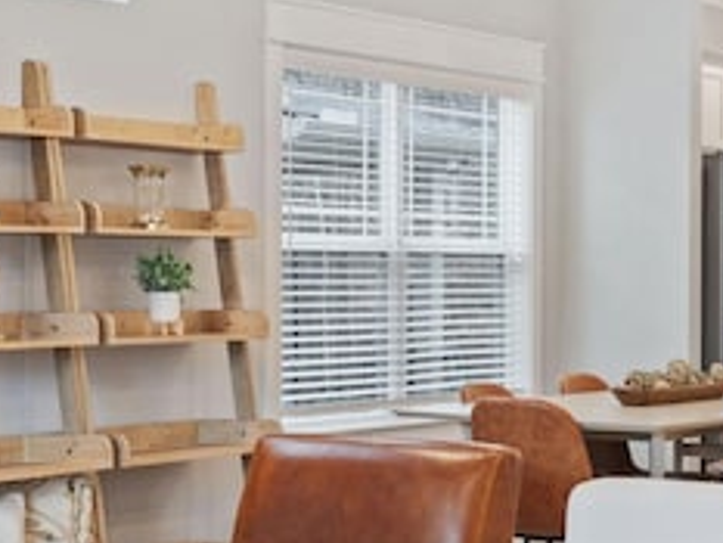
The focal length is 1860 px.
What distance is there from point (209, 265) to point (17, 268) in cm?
94

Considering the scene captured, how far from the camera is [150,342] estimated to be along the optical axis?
19.9ft

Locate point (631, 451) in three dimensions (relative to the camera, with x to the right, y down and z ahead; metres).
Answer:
(1.03, 0.69, 7.10)

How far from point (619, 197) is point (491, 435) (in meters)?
3.03

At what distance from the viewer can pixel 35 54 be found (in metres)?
6.08

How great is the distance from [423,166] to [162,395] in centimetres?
189

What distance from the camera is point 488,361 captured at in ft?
27.3

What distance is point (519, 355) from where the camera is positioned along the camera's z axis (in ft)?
27.7

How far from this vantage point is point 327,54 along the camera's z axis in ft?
23.8

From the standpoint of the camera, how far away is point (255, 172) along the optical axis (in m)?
6.93

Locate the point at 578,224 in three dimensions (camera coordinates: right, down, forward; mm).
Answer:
(1011, -217, 8628)

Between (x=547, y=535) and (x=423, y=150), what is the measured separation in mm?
2608

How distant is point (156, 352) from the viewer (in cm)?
650

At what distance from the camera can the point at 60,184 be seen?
19.0ft

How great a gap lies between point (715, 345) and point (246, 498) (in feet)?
15.1

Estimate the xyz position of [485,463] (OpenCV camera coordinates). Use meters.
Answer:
(0.28, 0.44, 4.25)

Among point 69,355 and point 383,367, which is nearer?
point 69,355

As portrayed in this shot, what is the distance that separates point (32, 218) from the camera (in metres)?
5.69

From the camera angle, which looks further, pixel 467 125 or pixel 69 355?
pixel 467 125

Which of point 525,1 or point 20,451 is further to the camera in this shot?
point 525,1

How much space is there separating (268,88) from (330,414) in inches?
53.2
